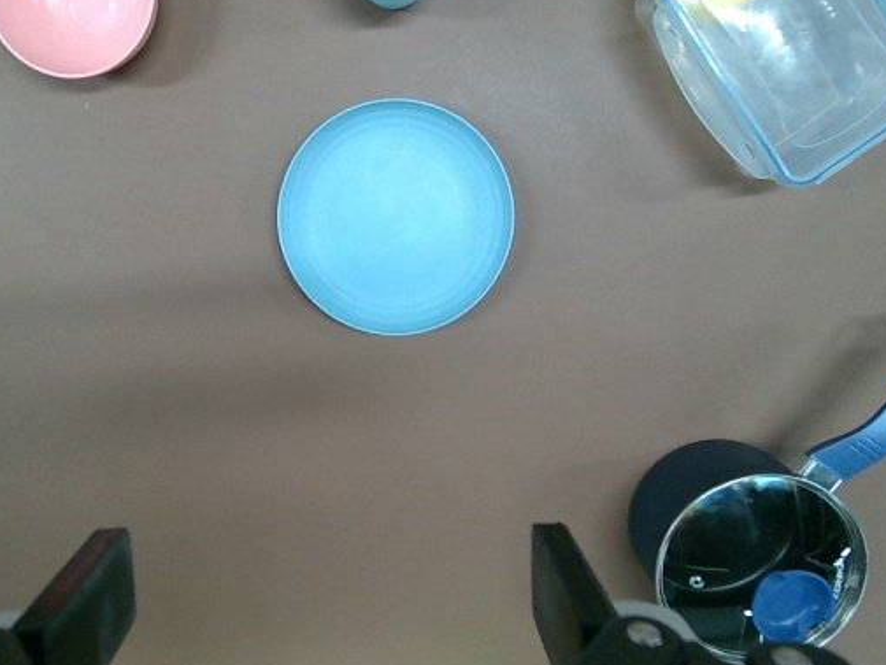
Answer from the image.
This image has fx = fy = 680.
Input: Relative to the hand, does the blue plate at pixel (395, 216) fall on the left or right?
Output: For the blue plate at pixel (395, 216), it's right.
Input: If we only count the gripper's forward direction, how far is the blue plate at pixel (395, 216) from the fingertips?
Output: Something like 44.0 centimeters.
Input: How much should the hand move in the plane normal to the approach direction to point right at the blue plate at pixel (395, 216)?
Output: Go 2.9 centimeters to the right and 7.1 centimeters up.
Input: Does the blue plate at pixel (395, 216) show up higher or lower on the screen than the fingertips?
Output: In the picture, the blue plate at pixel (395, 216) appears higher than the fingertips.
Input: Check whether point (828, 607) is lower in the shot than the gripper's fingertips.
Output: Yes.
